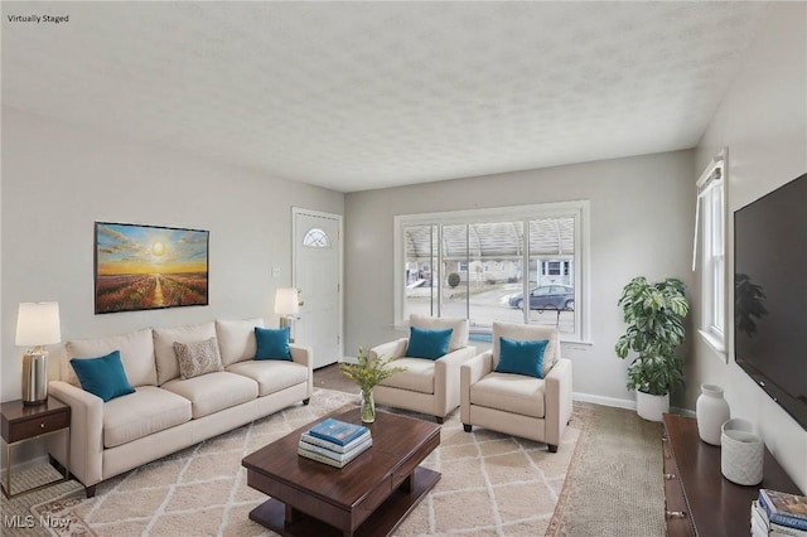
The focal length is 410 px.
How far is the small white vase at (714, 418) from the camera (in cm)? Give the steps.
Edges: (713, 384), (713, 445)
Real span ≈ 32.3 cm
Span in the image = 445 - 384 = 61 px
Distance = focal length · real span / span in the image = 410 · 32.3 / 61 = 217.1 cm
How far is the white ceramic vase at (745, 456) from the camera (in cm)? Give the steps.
Edges: (742, 419), (742, 486)
Real span ≈ 28.6 cm
Span in the image = 486 - 419 = 67 px
Distance = focal length · real span / span in the image = 410 · 28.6 / 67 = 175.0 cm
